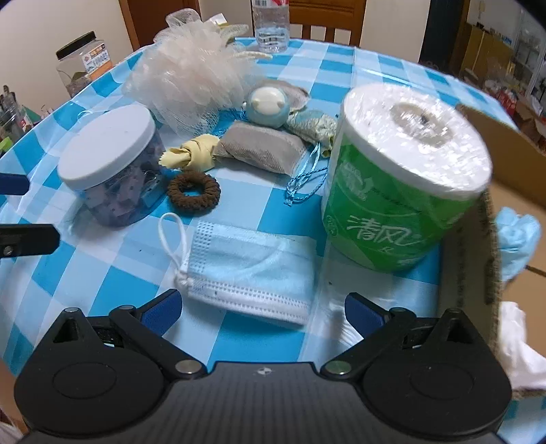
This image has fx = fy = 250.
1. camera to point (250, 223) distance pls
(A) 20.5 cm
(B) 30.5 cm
(A)
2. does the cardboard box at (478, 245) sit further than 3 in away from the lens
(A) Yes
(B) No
(A)
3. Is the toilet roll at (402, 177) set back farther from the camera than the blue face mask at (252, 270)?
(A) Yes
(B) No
(B)
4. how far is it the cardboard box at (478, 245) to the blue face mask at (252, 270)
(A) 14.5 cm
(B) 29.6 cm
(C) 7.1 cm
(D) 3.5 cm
(A)
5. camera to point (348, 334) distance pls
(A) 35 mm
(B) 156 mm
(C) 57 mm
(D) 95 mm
(B)
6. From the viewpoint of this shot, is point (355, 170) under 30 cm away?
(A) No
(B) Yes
(B)
